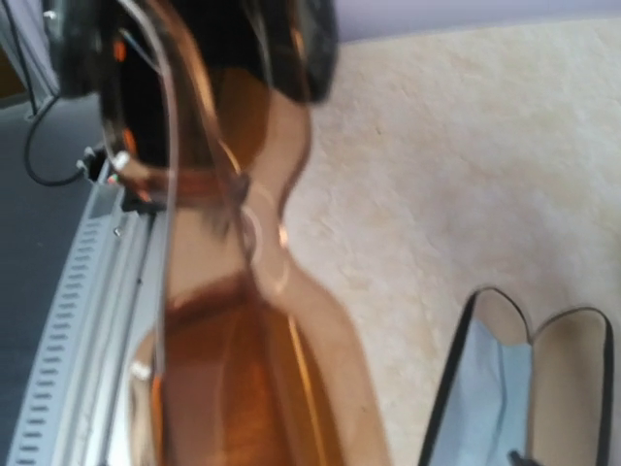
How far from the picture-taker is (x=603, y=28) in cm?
57.2

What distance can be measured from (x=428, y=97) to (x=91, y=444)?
463mm

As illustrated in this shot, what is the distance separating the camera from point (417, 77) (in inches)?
21.86

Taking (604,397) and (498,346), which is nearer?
(604,397)

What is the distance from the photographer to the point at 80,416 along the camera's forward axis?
13.42 inches

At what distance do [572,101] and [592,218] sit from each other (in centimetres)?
17.1

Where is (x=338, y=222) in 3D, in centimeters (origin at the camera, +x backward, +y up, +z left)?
(-42.8, 0.9, -2.8)

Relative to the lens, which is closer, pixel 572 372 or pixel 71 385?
pixel 572 372

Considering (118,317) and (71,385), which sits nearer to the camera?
(71,385)

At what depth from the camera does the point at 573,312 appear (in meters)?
0.307

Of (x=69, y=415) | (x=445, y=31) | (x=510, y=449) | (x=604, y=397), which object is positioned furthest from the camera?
(x=445, y=31)

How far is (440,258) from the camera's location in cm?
38.3

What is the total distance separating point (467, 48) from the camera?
58.2 centimetres

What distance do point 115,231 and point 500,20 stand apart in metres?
0.576

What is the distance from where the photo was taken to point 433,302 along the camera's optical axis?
1.176ft

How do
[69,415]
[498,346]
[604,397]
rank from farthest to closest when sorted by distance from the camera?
[69,415], [498,346], [604,397]

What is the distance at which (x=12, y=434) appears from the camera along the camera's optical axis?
1.104 ft

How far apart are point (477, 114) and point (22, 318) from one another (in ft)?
1.607

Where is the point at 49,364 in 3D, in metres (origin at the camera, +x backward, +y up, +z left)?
(-0.376, -0.109, 0.212)

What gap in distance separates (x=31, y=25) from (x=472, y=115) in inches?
23.95

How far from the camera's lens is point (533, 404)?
0.280 m

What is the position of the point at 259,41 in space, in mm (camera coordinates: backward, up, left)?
(-97, 39, 9)

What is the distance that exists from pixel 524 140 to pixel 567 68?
0.153m
